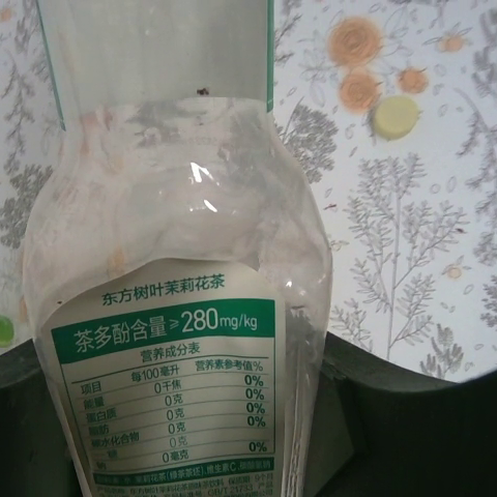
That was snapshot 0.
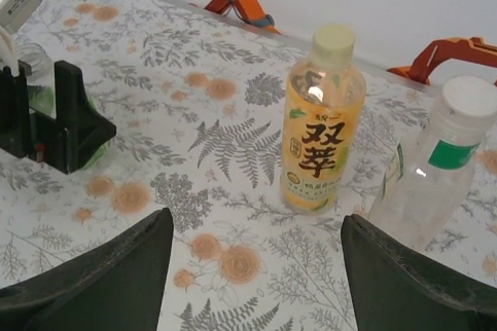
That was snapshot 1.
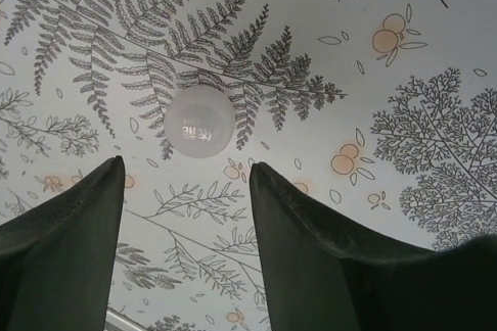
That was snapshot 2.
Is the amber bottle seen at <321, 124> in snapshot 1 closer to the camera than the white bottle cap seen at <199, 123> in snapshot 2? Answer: No
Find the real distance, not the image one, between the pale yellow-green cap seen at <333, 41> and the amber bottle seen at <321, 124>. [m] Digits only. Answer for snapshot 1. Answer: 0.065
